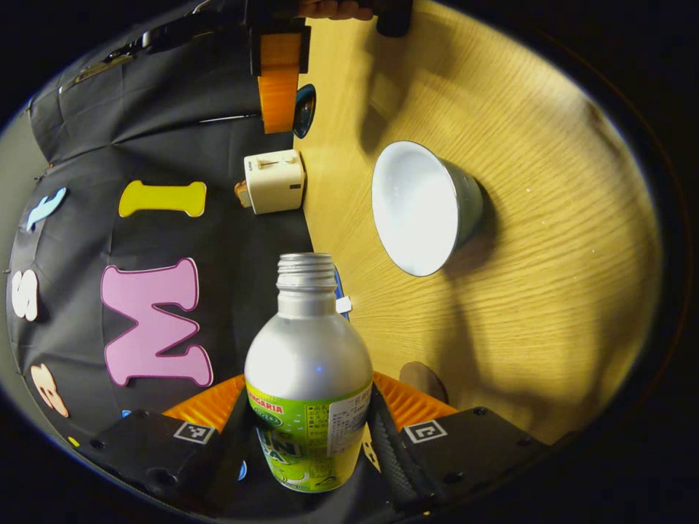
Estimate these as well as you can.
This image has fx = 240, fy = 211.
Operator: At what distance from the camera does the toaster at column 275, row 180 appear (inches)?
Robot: Close to 19.9 inches.
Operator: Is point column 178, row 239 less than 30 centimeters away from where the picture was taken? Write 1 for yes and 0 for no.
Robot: 0
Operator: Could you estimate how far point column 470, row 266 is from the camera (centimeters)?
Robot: Looks like 15.5 centimeters.
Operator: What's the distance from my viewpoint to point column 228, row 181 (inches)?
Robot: Point column 228, row 181 sits about 23.2 inches away.
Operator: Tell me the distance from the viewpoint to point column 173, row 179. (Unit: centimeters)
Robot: About 52.7 centimeters.
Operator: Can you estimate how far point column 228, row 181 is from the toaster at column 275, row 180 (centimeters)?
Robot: Roughly 20.5 centimeters in a straight line.
